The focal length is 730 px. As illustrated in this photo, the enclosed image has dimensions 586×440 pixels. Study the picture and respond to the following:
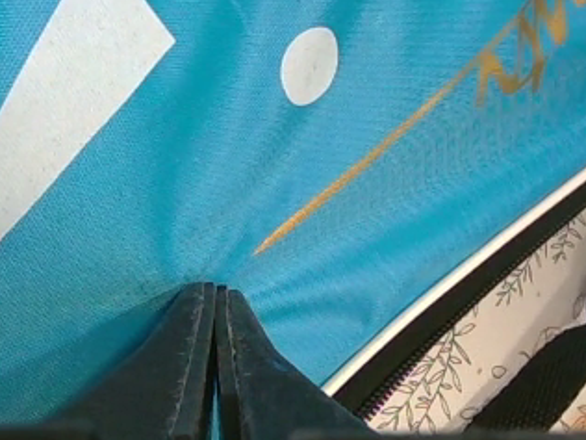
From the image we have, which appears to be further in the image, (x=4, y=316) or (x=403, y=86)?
(x=403, y=86)

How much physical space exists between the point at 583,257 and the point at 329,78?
125 mm

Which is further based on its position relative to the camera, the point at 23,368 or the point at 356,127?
the point at 356,127

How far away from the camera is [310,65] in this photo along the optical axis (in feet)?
0.476

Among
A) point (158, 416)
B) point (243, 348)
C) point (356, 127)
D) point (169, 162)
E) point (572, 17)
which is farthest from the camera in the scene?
point (572, 17)

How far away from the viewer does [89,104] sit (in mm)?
120

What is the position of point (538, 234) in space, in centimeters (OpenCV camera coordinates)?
(6.4, 0.4, 19.7)

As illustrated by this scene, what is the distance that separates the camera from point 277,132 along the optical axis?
144 millimetres

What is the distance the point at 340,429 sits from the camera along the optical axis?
0.079 m

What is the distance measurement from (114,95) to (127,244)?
2.6 cm

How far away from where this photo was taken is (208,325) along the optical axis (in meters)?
0.121

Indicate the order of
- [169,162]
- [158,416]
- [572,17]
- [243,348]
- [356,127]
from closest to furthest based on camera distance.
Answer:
[158,416] < [243,348] < [169,162] < [356,127] < [572,17]

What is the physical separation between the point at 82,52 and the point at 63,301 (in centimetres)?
4.3

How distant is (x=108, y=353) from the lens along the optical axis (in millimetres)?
132

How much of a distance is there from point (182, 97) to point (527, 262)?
0.130 meters

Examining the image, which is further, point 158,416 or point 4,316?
point 4,316

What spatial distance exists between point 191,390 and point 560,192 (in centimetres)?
13.7

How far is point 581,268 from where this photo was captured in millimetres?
234

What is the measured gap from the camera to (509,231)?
0.618ft

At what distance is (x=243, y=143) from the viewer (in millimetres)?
139

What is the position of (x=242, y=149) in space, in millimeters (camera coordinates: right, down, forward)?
(-10, -14, 139)

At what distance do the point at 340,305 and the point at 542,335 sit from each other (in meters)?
0.091

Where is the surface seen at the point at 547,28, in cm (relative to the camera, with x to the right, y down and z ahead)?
(6.2, -4.7, 18.3)
